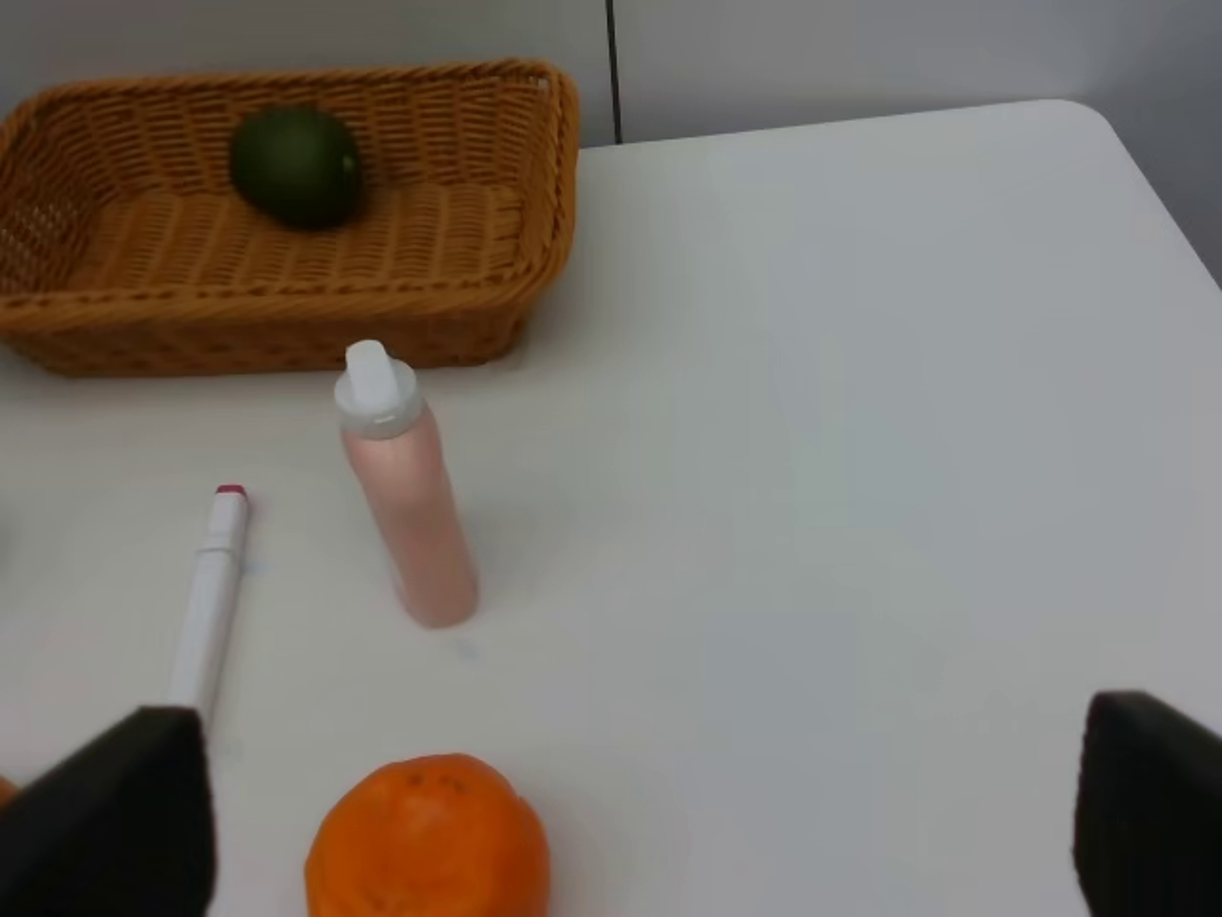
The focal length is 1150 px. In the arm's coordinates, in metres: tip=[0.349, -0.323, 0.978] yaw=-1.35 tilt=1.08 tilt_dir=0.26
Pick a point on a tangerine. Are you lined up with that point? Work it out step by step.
Tangerine: pixel (426, 837)
Spot straight below the gripper: below the picture
Error right in the picture ≈ -0.073 m
Error up in the picture ≈ 0.079 m
Picture right, in the arm's axes = (cos(yaw), sin(yaw)) = (cos(-1.35), sin(-1.35)) = (0.219, -0.976)
Picture up, in the arm's axes = (-sin(yaw), cos(yaw)) = (0.976, 0.219)
Move = error right × picture right + error up × picture up = -0.073 × (0.219, -0.976) + 0.079 × (0.976, 0.219) = (0.061, 0.089) m
New position = tip + move = (0.349, -0.323) + (0.061, 0.089) = (0.410, -0.234) m
Length of the move = √(0.061² + 0.089²) = 0.108 m
Lined up (within 0.02 m)? 0.108 ≥ 0.02, so no
